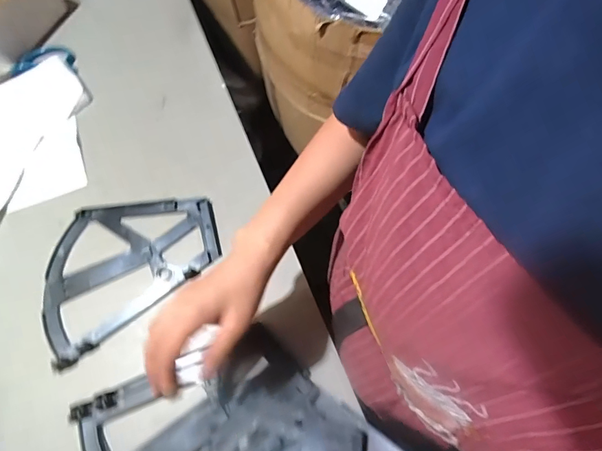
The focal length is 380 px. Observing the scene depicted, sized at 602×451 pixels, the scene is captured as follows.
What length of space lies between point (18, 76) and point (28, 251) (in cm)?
33.0

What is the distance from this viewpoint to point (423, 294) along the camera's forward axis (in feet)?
0.809

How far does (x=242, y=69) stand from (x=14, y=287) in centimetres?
75.2

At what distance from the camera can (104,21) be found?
2.487 ft

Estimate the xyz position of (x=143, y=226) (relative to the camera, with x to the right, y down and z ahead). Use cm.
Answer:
(-23.3, 0.2, 56.7)

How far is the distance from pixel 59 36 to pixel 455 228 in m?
0.836

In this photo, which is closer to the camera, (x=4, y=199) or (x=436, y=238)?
(x=436, y=238)

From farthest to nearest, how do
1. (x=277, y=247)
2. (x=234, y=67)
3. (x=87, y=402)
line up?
(x=234, y=67) → (x=87, y=402) → (x=277, y=247)

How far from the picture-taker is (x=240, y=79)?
1.073m

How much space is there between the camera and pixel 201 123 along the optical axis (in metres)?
0.735

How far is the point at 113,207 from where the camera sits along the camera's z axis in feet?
1.880

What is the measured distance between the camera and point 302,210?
40.6 cm

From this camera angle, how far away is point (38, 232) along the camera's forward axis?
1.910 ft

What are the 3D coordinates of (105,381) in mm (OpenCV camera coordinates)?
(-250, 199, 491)

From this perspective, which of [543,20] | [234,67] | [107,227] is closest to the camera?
[543,20]

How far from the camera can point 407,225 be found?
0.250 m

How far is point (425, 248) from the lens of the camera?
0.793ft

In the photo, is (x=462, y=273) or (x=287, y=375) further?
(x=287, y=375)

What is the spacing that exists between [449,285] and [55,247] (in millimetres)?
575

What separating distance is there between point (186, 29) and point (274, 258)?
566mm

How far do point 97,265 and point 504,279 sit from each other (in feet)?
1.751

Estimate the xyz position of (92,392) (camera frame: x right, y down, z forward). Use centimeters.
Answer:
(-26.4, 21.1, 48.6)
